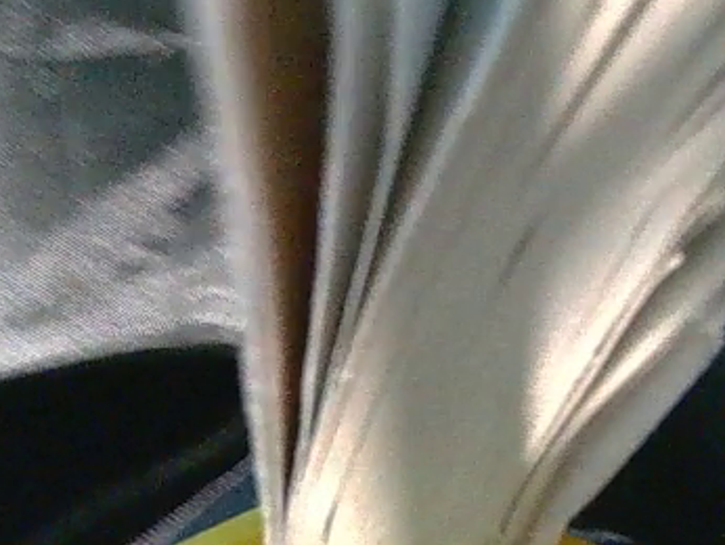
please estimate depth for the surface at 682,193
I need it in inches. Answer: 2.2 in
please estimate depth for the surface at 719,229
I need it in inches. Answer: 2.4 in
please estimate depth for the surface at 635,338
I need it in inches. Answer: 2.4 in
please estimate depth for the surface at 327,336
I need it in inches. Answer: 2.3 in
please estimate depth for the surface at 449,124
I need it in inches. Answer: 2.0 in
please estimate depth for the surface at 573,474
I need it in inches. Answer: 2.6 in
